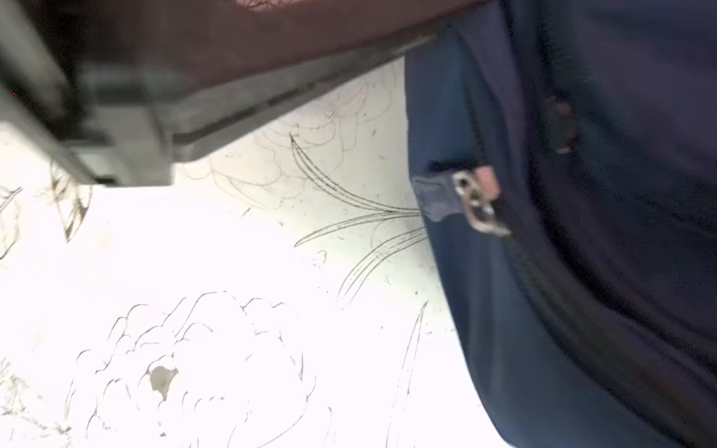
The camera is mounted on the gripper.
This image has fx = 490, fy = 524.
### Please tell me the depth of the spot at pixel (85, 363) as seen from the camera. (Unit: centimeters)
approx. 22.1 cm

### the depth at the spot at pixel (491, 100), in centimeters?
approx. 11.4 cm

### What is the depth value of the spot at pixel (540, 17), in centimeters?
approx. 11.8 cm

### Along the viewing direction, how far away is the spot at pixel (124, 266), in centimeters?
approx. 22.2 cm

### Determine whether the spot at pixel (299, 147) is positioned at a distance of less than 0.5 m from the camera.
yes

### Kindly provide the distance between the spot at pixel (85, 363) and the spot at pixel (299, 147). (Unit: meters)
approx. 0.145 m

